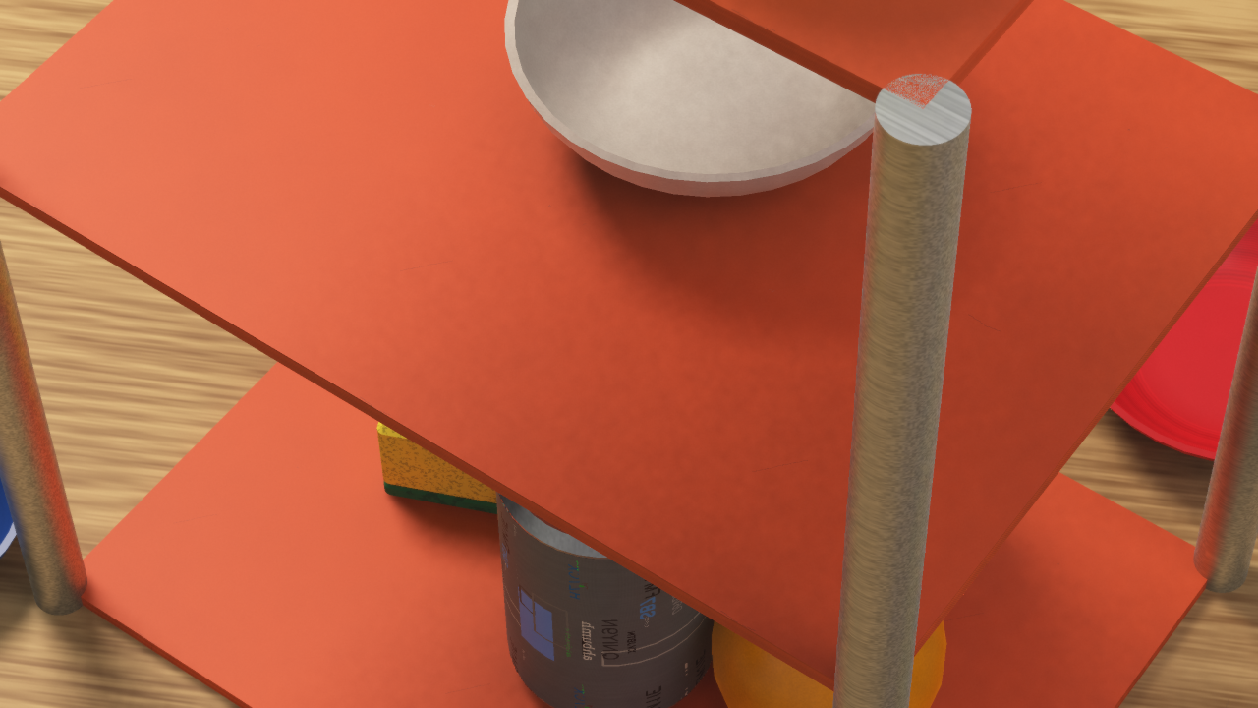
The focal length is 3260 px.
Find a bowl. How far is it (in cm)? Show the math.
Pixel: (677, 96)
Edges: (505, 17), (812, 174)
Size in pixels = sqrt((812 - 505)^2 + (174 - 17)^2) = 345 px
True size ≈ 10.7 cm
Depth = focal length * true size / size in pixels = 3260 * 10.7 / 345 = 101.1 cm
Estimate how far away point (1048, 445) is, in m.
0.92
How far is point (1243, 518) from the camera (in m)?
1.14
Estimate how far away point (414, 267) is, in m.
0.96
